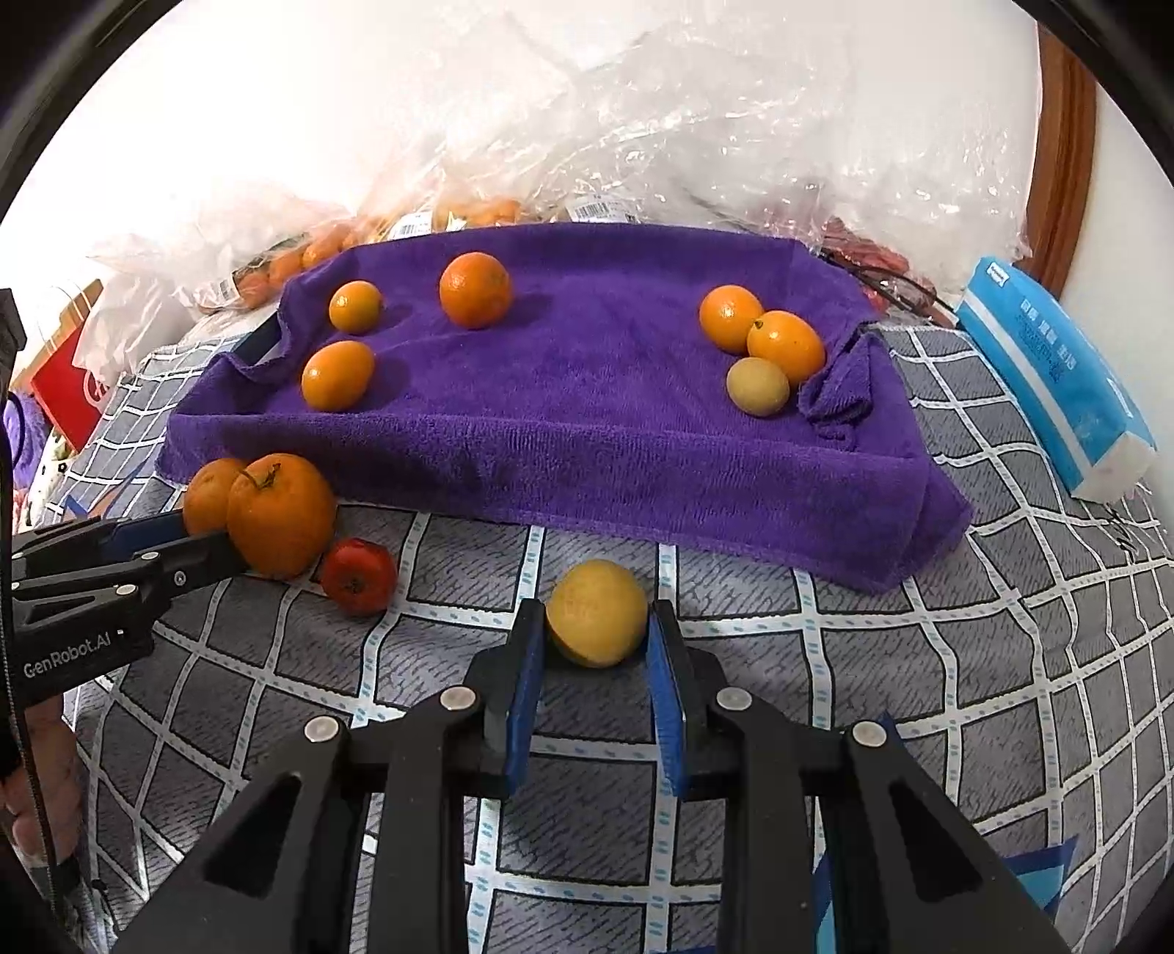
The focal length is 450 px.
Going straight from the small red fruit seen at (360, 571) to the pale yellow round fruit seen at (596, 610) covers 7.1 cm.
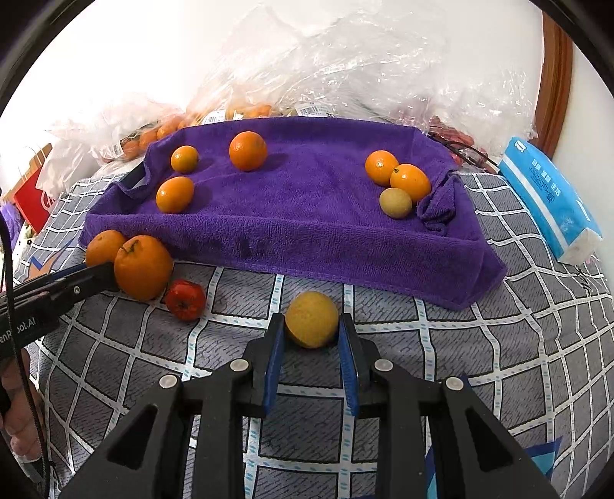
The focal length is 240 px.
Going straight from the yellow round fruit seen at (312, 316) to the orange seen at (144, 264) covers 10.3 cm.
